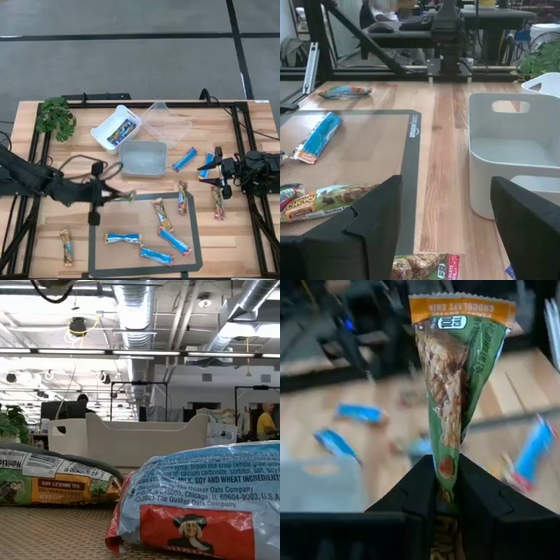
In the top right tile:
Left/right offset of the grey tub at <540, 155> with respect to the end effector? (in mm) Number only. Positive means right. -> +168
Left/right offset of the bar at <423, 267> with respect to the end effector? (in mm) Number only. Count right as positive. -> -11
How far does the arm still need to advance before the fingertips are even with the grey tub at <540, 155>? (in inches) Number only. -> 10.2
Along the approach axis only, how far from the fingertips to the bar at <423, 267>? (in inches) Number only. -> 2.4
